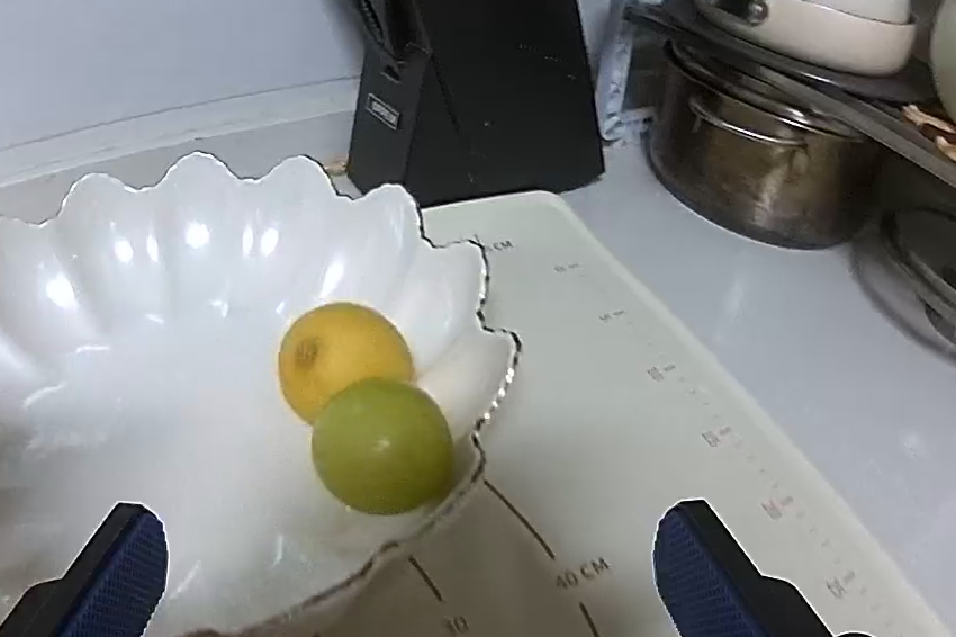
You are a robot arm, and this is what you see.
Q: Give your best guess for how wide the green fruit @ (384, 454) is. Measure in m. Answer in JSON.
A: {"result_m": 0.049}
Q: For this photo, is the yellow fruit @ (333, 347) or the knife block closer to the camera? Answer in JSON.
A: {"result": "yellow fruit"}
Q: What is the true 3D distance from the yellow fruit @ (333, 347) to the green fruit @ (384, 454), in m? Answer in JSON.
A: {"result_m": 0.066}
